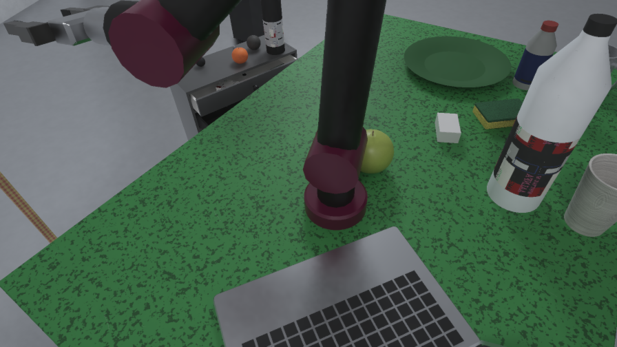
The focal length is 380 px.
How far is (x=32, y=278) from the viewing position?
585mm

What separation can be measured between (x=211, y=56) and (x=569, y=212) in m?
1.59

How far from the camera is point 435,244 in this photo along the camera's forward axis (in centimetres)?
60.3

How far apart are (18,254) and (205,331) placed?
5.218 feet

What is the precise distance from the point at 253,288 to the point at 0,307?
149.1cm

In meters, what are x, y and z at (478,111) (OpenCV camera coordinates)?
(0.365, -0.133, 0.816)

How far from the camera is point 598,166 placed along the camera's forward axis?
58.1cm

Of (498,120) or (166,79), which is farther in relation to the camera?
(498,120)

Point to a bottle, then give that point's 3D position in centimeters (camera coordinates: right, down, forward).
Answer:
(553, 118), at (33.0, -7.5, 51.0)

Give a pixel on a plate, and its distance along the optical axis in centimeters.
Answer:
[457, 61], 99.0 centimeters

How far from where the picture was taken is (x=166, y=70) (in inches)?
15.58

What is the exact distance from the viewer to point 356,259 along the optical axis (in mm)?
574

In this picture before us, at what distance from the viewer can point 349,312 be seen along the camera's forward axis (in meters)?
0.52

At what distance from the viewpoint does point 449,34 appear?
3.643 feet

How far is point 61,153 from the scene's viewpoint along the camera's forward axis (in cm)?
210.5

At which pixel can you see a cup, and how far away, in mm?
[595, 197], 550 mm

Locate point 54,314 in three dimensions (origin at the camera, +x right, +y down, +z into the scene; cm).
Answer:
(-36.3, 20.2, 54.2)

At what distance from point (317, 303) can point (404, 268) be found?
0.14 metres

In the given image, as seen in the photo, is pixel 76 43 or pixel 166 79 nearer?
pixel 166 79

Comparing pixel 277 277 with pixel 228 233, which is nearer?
pixel 277 277
